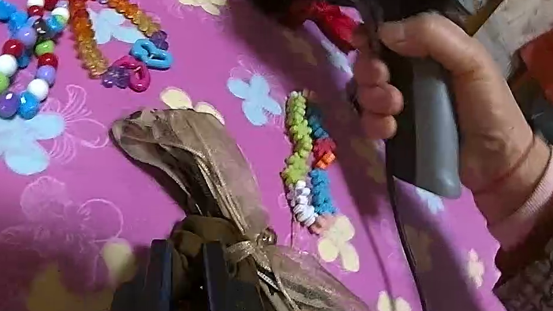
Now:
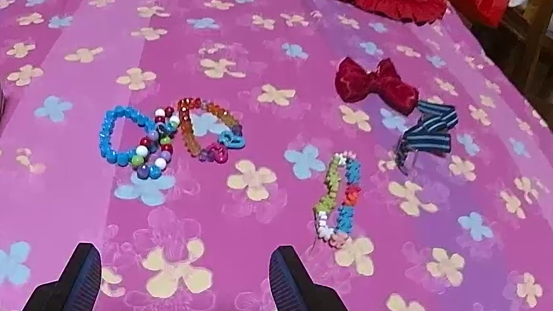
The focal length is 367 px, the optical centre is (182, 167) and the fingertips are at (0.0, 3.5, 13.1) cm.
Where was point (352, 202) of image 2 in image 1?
[326, 165]
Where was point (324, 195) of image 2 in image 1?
[291, 153]
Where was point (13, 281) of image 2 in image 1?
out of view
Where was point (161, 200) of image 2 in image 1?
[43, 162]
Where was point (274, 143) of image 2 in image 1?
[211, 67]
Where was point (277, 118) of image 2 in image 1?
[208, 30]
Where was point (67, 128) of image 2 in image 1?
out of view
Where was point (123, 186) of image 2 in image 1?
out of view
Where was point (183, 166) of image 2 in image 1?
[76, 94]
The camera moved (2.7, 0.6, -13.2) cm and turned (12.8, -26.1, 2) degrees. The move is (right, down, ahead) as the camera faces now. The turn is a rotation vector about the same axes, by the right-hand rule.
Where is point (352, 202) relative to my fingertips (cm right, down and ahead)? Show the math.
Match in image 1: (326, 165)
Lens distortion: noticeable, but triangulation still works here
Without the rotation = (326, 165) rotated by (-12.8, 26.1, -2) degrees = (594, 254)
Parallax in x = 594 - 352 = 242 px
Pixels from centre = 594 - 182 = 412 px
Depth = (focal length * move right - pixels from centre * move ahead) / parallax = (367 * 2.7 - 412 * (-13.2)) / 242 = (990.9 - (-5438.4)) / 242 = 6429.3 / 242 = 26.6 cm
Right of the camera ≈ 13.3 cm
Down from the camera ≈ 2.8 cm
From the fingertips = (right, down, depth) - fingertips = (13.3, 2.8, 26.6) - (0.0, 3.5, 13.1) = (13.3, -0.7, 13.5) cm
Between the fingers? no
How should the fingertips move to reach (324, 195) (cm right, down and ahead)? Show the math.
Match in image 1: (291, 153)
Lens distortion: small
Without the rotation = (291, 153) rotated by (-12.8, 26.1, -2) degrees = (526, 237)
Parallax in x = 526 - 324 = 202 px
Pixels from centre = 526 - 182 = 344 px
Depth = (focal length * move right - pixels from centre * move ahead) / parallax = (367 * 2.7 - 344 * (-13.2)) / 202 = (990.9 - (-4540.8)) / 202 = 5531.7 / 202 = 27.4 cm
Right of the camera ≈ 11.2 cm
Down from the camera ≈ 2.2 cm
From the fingertips = (right, down, depth) - fingertips = (11.2, 2.2, 27.4) - (0.0, 3.5, 13.1) = (11.2, -1.3, 14.3) cm
Between the fingers? no
